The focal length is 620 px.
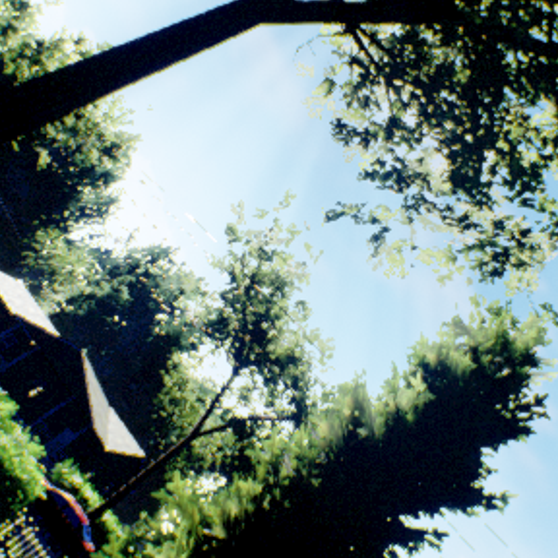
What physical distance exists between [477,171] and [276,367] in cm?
3664

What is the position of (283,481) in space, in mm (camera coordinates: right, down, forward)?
(211, 5041, 15888)

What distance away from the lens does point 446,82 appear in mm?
8897

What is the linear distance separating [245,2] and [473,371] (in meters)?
13.2

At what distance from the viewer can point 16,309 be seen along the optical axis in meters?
53.7

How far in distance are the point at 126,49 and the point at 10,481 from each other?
1240 centimetres

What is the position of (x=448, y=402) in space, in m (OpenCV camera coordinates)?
(4.98, 3.51, 17.79)

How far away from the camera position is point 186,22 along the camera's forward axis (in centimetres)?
858

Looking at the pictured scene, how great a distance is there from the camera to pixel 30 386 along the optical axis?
5435 cm

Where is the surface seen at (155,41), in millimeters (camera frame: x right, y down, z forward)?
(-1605, -3199, 8282)

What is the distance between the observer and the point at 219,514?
1619 cm

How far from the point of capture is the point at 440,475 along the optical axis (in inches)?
647

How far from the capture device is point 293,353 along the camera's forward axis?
37.3 metres

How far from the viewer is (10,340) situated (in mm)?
63617

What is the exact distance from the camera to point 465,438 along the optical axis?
17454mm
